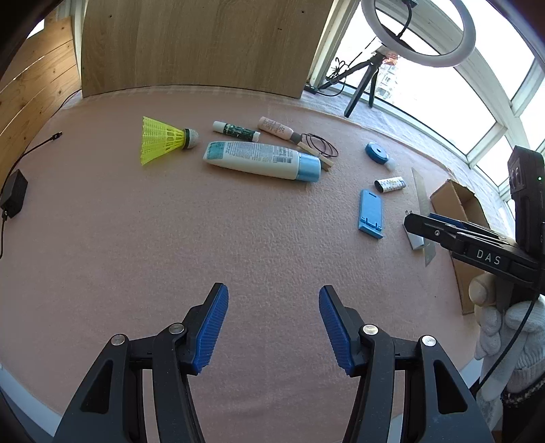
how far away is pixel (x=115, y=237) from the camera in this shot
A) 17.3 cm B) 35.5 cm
A
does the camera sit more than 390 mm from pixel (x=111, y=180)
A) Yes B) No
B
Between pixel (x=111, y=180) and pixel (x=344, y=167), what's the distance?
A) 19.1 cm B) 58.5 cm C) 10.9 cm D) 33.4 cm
D
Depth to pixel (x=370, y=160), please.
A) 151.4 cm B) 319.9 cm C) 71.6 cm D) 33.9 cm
D
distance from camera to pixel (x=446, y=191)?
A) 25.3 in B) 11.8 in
B
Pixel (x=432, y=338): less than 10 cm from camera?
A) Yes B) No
A
